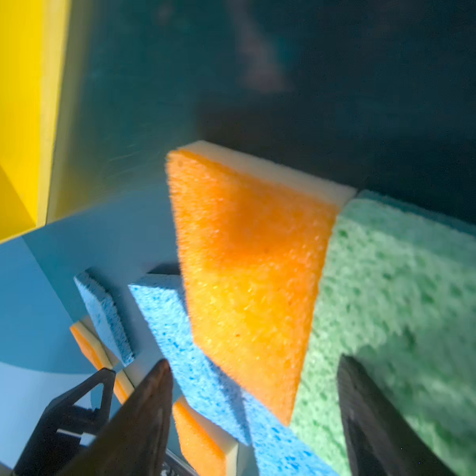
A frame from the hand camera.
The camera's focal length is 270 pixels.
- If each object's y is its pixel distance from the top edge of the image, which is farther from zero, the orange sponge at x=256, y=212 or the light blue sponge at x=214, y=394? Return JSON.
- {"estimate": "the light blue sponge"}
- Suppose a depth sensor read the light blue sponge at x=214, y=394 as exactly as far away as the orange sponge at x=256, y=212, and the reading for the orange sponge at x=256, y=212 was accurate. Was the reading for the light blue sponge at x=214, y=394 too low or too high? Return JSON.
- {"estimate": "too low"}
